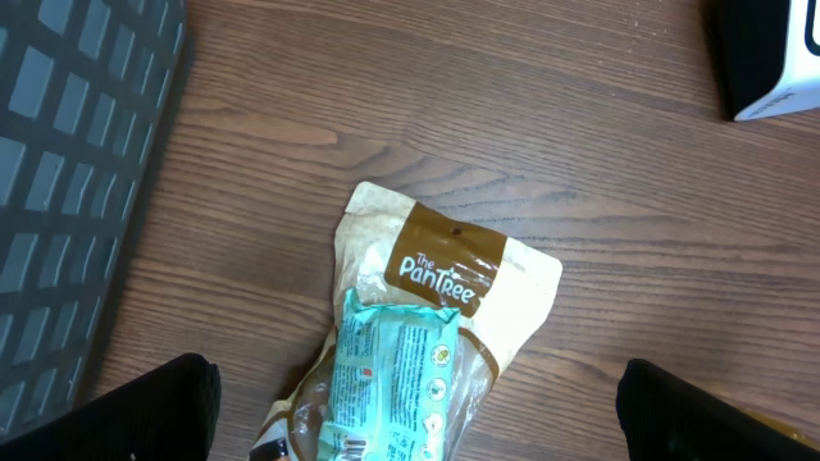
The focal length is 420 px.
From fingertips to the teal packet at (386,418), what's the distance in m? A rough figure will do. about 0.17 m
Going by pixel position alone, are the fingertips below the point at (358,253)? yes
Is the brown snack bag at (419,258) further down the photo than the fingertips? no
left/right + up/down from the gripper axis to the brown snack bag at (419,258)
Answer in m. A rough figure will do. right 0.01 m; down 0.06 m
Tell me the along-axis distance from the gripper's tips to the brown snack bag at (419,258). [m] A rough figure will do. about 0.17 m
